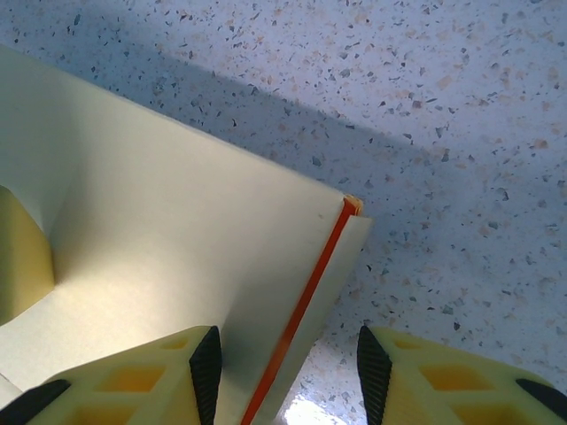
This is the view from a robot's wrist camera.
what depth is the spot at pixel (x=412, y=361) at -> 2.7 inches
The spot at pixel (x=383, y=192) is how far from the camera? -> 4.9 inches
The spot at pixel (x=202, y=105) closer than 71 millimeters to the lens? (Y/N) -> N
